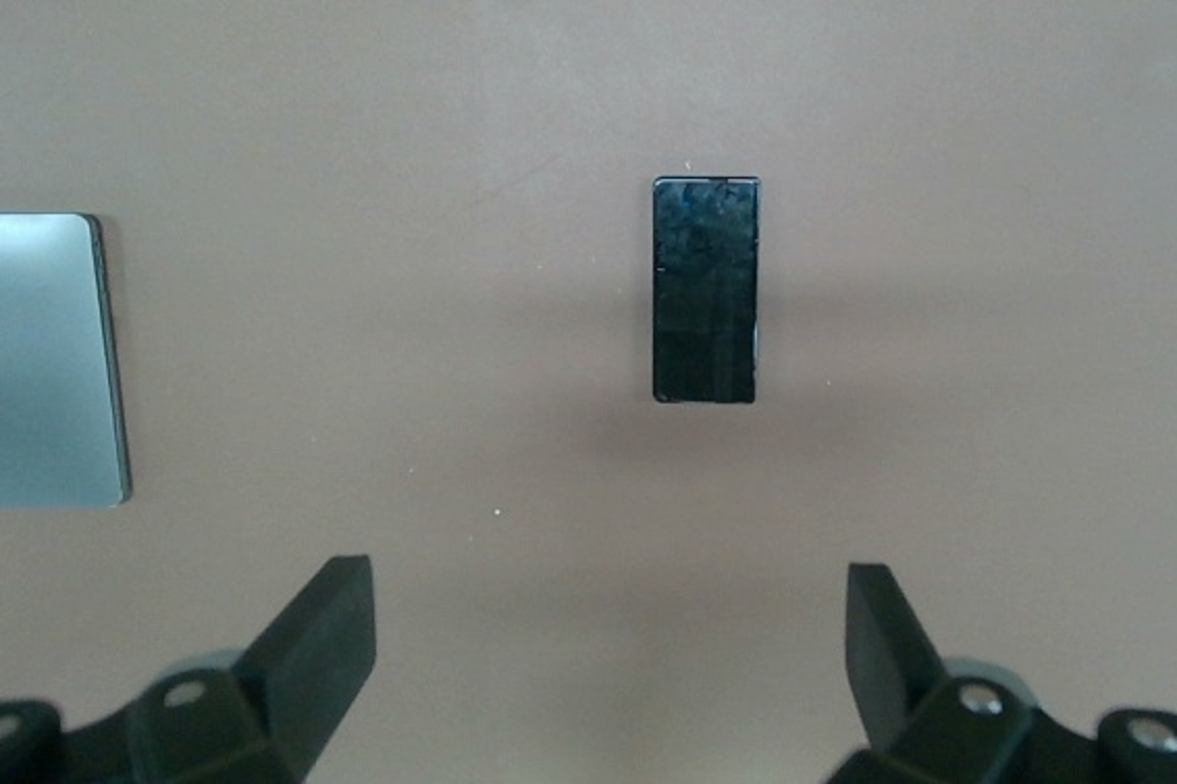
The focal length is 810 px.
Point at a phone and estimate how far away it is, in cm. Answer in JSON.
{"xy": [703, 217], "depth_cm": 55.1}
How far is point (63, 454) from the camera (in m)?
0.573
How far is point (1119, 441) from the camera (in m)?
0.578
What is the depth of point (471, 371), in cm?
57.2
